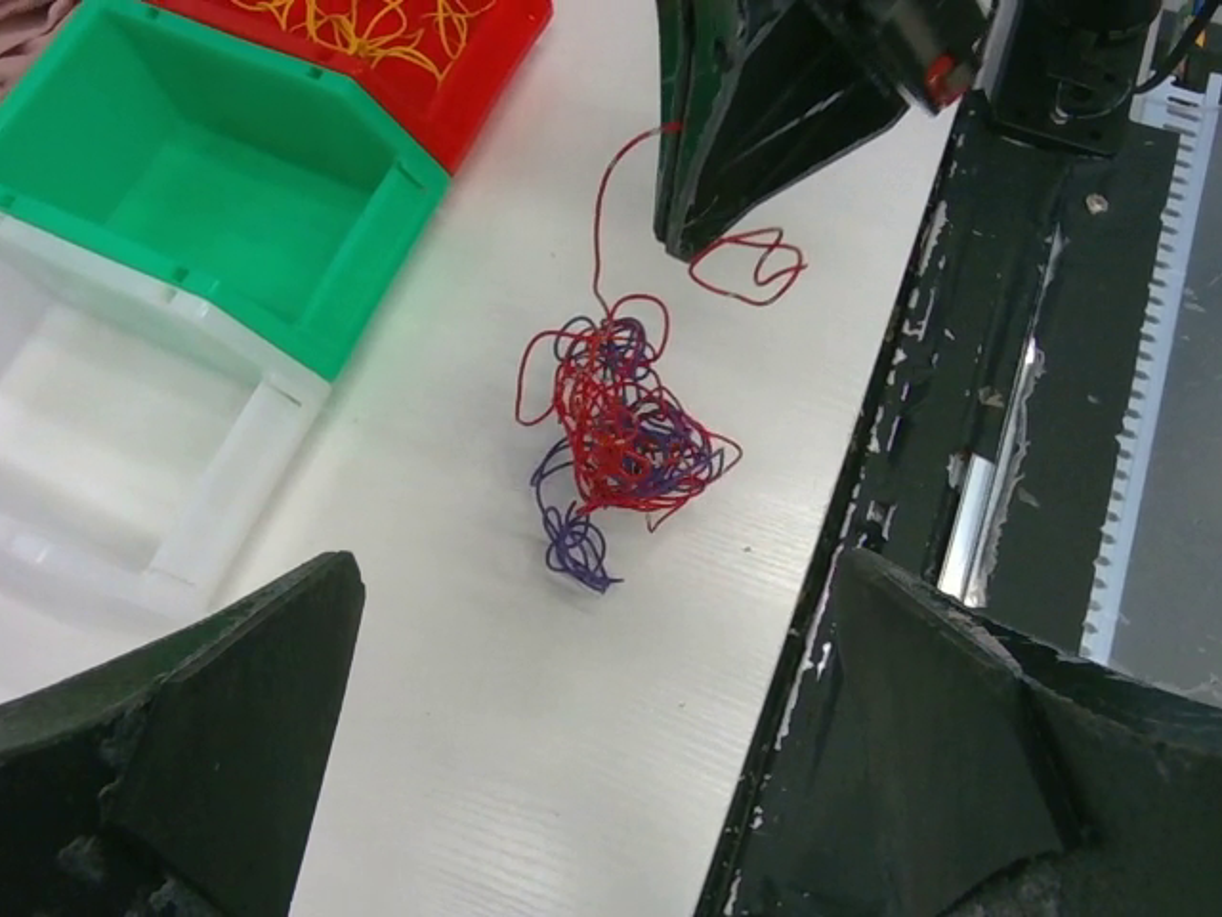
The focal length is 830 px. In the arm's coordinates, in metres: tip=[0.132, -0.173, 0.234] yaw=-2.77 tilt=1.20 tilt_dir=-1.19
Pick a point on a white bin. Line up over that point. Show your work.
White bin: at (54, 409)
Going straight down, the gripper lands at: (622, 661)
Offset right in the picture ≈ -0.278 m
Offset up in the picture ≈ 0.122 m
Picture right, in the arm's axes = (cos(yaw), sin(yaw)) = (cos(-2.77), sin(-2.77)) = (-0.932, -0.363)
Picture up, in the arm's axes = (-sin(yaw), cos(yaw)) = (0.363, -0.932)
Move = offset right × picture right + offset up × picture up = -0.278 × (-0.932, -0.363) + 0.122 × (0.363, -0.932) = (0.303, -0.013) m
Target = tip + move = (0.132, -0.173) + (0.303, -0.013) = (0.435, -0.186) m
Distance to move = √(0.303² + (-0.013)²) = 0.303 m
Lined up to begin with (within 0.02 m)? 0.303 ≥ 0.02, so no
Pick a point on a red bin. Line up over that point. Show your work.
Red bin: at (438, 106)
Going straight down, the gripper lands at: (622, 661)
Offset right in the picture ≈ -0.084 m
Offset up in the picture ≈ 0.260 m
Picture right, in the arm's axes = (cos(yaw), sin(yaw)) = (cos(-2.77), sin(-2.77)) = (-0.932, -0.363)
Picture up, in the arm's axes = (-sin(yaw), cos(yaw)) = (0.363, -0.932)
Move = offset right × picture right + offset up × picture up = -0.084 × (-0.932, -0.363) + 0.260 × (0.363, -0.932) = (0.173, -0.212) m
Target = tip + move = (0.132, -0.173) + (0.173, -0.212) = (0.305, -0.385) m
Distance to move = √(0.173² + (-0.212)²) = 0.274 m
Lined up to begin with (within 0.02 m)? 0.274 ≥ 0.02, so no
